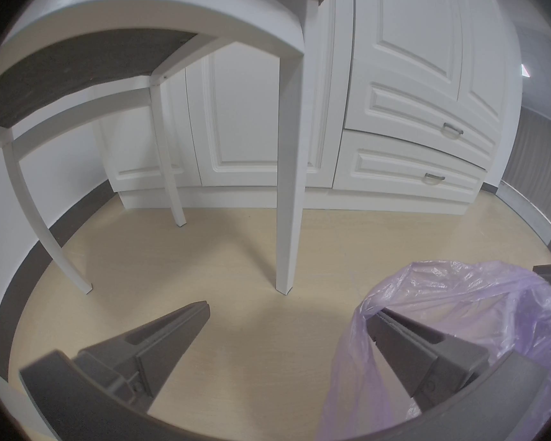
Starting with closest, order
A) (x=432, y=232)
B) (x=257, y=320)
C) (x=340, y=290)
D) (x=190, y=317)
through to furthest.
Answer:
(x=190, y=317), (x=257, y=320), (x=340, y=290), (x=432, y=232)

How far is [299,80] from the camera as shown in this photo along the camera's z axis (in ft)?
0.373

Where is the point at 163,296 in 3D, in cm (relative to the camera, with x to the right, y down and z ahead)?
(-23.4, 15.5, 28.7)

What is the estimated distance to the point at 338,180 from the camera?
47.6 centimetres

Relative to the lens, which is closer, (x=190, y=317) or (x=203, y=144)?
(x=190, y=317)

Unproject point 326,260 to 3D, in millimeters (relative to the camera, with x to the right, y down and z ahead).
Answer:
(121, 94, 377)

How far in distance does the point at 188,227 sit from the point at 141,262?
0.168m

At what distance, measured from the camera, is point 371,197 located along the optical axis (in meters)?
0.517

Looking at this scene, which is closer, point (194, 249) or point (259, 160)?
point (194, 249)

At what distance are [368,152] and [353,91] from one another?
6.92 inches

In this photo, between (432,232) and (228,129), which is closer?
(228,129)

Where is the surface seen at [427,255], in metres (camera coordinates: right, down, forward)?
(0.446, 0.103, 0.368)

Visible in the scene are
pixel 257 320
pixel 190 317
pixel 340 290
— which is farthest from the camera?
pixel 340 290

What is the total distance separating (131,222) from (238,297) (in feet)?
1.634

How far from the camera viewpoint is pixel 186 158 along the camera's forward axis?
17.16 inches

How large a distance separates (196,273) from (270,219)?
0.260 metres

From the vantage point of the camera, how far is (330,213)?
1.748 feet

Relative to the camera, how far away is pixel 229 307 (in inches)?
11.03

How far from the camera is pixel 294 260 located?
0.260 meters

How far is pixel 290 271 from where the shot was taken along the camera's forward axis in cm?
26.8

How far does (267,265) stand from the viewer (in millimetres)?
365

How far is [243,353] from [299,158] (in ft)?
0.945

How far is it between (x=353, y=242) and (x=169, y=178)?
52.2 centimetres
